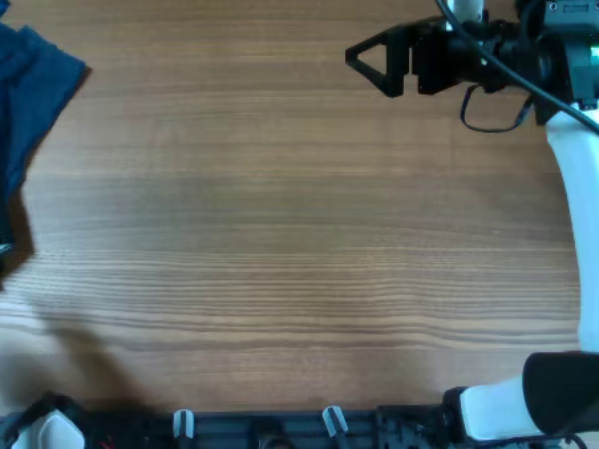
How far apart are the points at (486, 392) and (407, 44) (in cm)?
36.5
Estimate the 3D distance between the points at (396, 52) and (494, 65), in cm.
8.8
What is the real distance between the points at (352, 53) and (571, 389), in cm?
37.3
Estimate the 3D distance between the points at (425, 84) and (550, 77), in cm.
13.9
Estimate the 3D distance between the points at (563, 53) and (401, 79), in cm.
16.8
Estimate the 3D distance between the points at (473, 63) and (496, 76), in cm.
2.4
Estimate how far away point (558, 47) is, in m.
0.45
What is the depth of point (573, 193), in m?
0.46
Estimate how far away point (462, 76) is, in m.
0.58
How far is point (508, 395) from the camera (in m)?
0.58
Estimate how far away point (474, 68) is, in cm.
56.1
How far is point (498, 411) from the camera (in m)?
0.60
